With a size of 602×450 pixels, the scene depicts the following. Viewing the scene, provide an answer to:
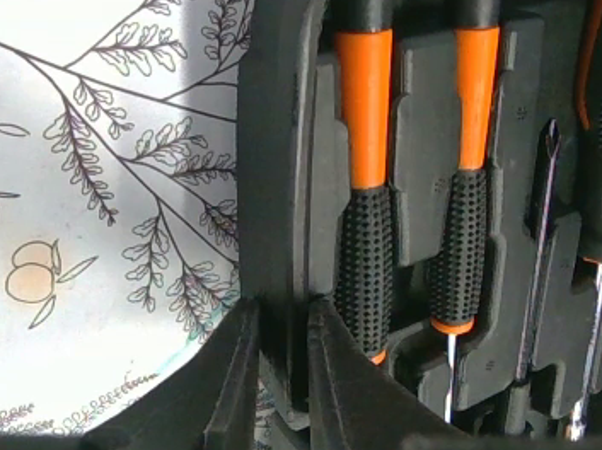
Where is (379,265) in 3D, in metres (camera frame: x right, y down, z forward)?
(0.017, 0.009, 0.145)

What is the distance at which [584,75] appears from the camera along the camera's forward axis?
6.78 inches

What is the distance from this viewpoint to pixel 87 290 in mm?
139

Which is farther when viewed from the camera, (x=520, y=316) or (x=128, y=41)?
(x=520, y=316)

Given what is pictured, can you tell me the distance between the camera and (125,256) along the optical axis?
0.141 m

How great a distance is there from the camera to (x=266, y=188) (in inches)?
5.21

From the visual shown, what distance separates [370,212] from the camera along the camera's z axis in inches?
5.47

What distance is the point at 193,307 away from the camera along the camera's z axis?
0.155 m

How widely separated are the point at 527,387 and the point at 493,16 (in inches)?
4.62

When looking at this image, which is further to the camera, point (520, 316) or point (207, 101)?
point (520, 316)

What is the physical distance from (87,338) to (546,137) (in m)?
0.121

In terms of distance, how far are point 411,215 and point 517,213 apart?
36mm

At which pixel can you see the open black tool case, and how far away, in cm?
(285, 33), 11.6 cm

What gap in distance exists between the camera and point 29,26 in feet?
0.379

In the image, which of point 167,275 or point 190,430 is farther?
point 167,275

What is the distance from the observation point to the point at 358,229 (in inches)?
5.53

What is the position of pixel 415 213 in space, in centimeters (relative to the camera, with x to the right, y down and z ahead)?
(2.5, -0.2, 14.7)

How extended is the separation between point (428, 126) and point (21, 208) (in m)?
0.083
